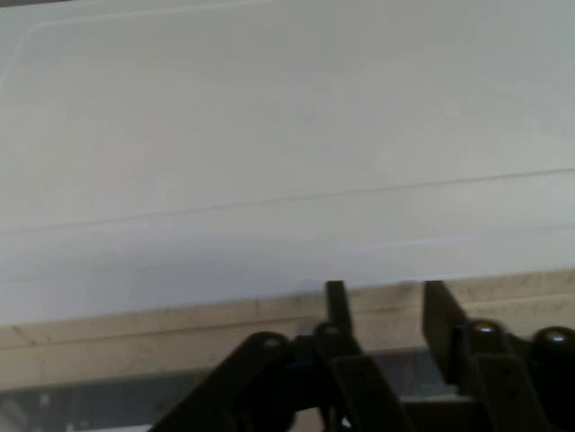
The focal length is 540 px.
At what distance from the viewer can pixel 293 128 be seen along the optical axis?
0.273 meters

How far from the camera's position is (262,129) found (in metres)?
0.275

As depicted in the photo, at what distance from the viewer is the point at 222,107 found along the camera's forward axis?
292mm

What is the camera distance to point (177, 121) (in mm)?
287

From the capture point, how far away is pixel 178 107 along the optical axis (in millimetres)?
296

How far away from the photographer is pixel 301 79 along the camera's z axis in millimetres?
304

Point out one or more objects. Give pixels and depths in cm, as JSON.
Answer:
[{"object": "oven", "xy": [269, 134], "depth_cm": 27.2}]
